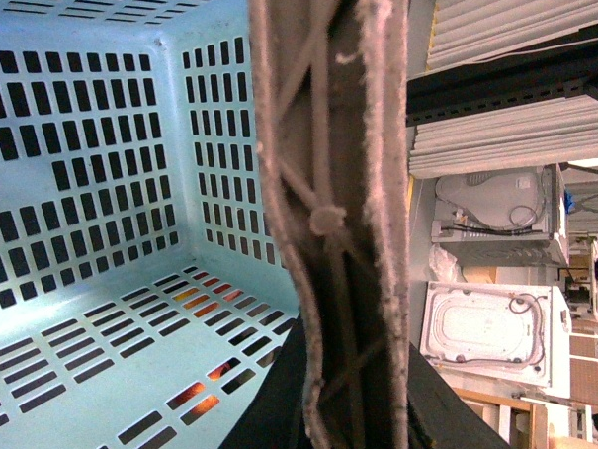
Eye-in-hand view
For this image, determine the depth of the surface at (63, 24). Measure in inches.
10.3 inches
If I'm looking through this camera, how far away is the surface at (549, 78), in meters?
0.635 meters
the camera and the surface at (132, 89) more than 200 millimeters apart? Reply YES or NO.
YES
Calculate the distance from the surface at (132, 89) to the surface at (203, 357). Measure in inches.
8.2 inches
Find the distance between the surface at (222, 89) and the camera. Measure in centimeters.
29.9 centimeters
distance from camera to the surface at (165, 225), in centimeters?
35.8 centimeters
